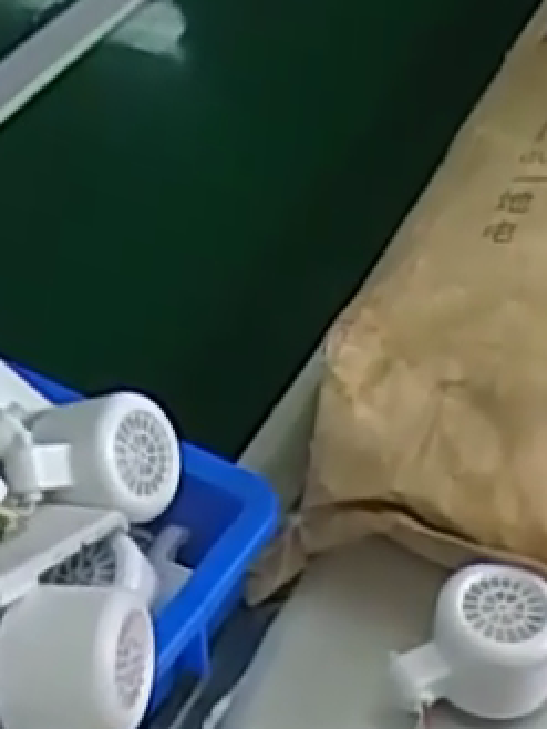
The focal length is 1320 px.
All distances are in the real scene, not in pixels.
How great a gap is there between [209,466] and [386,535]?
8.9 centimetres

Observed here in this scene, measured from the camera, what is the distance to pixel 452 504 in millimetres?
598

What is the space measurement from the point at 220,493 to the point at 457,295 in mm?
155

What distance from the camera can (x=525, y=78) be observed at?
0.799 m

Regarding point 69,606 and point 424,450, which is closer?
point 69,606

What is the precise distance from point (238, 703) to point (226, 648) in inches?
1.04

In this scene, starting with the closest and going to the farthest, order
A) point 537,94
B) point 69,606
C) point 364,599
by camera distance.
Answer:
point 69,606 < point 364,599 < point 537,94

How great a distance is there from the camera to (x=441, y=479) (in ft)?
1.971

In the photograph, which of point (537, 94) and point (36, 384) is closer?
point (36, 384)

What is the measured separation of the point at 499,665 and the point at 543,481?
85 millimetres

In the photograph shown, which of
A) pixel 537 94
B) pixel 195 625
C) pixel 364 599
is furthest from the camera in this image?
pixel 537 94

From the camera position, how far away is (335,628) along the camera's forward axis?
64.0cm

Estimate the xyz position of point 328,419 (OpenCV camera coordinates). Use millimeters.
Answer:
(27, 27, 627)

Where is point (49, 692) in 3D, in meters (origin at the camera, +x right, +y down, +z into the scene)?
(-0.082, 0.122, 0.494)

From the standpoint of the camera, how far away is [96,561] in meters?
0.569

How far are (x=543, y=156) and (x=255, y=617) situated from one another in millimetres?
295

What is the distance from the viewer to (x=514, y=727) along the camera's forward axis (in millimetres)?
580

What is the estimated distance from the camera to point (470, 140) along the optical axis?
75.4 centimetres

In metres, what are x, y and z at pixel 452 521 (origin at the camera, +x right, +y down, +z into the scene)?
(0.083, 0.072, 0.599)

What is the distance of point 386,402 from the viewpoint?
619 mm

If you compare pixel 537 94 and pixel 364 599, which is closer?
pixel 364 599

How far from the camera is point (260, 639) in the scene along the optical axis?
0.634 meters

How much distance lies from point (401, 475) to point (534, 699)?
0.116m
